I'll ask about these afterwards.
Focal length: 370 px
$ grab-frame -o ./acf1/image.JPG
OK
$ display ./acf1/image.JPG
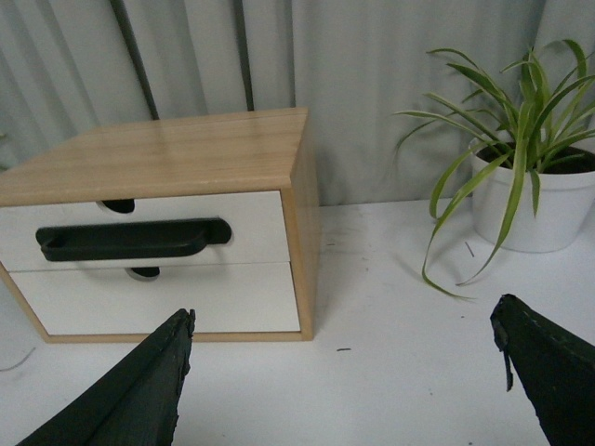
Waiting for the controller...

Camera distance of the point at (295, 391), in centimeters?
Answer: about 38.1 cm
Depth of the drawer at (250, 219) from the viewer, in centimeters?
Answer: about 34.5 cm
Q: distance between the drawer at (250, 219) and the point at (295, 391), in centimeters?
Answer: about 18.5 cm
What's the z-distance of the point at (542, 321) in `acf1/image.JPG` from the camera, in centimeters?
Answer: about 8.2 cm
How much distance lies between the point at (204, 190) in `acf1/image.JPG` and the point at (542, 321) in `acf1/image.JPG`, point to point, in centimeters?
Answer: about 29.1 cm
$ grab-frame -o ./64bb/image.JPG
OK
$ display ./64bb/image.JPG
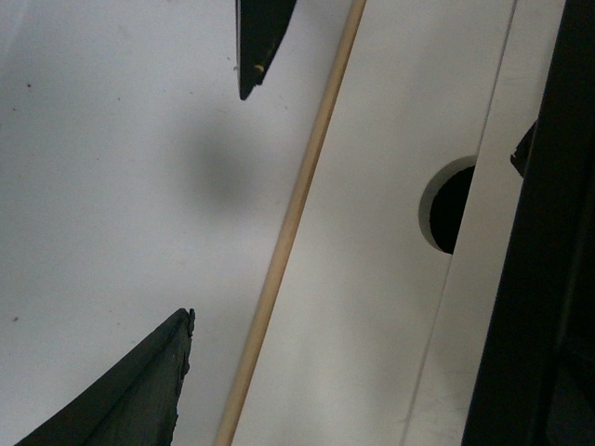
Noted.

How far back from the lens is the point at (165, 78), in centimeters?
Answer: about 18.7 cm
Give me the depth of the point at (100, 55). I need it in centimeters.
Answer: about 17.0 cm
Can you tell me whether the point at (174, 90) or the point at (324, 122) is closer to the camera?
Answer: the point at (174, 90)
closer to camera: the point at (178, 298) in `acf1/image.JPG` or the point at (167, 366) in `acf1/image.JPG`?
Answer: the point at (167, 366) in `acf1/image.JPG`
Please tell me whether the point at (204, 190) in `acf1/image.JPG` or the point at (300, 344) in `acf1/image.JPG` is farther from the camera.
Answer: the point at (300, 344) in `acf1/image.JPG`
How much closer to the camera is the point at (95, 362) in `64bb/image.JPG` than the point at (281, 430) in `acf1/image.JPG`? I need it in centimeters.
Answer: 17.0 cm
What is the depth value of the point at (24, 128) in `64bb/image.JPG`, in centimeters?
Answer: about 15.6 cm
